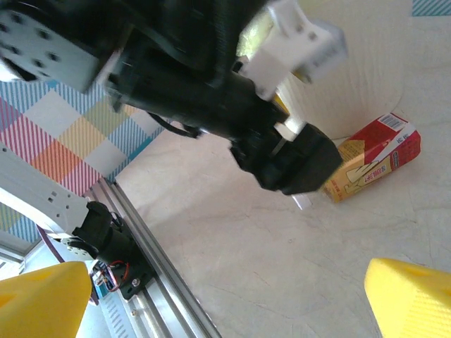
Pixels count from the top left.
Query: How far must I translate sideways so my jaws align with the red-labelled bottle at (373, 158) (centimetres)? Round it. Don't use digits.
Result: right twenty centimetres
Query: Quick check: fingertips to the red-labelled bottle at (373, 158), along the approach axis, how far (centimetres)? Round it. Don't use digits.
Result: twenty-six centimetres
